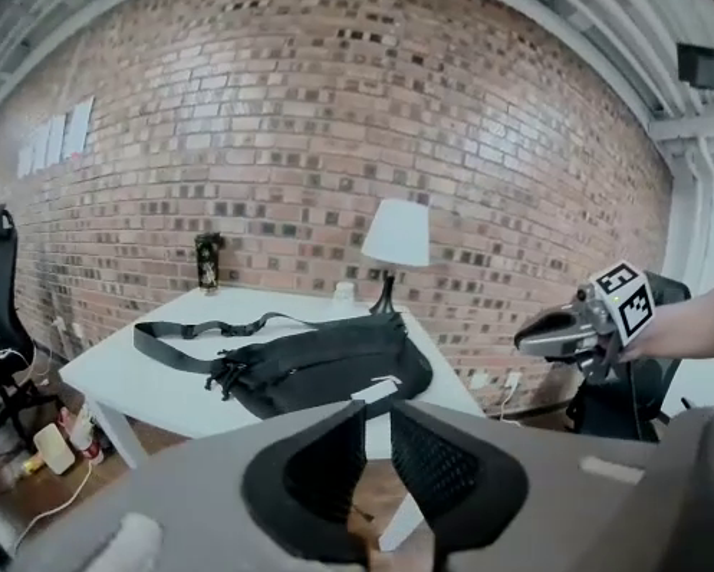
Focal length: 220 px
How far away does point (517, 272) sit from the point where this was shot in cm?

83.1

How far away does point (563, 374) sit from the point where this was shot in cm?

103.9

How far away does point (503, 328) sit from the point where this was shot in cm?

90.2

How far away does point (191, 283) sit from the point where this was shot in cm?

76.4

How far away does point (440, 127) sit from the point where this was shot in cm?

66.4

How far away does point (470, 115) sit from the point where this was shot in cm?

65.1

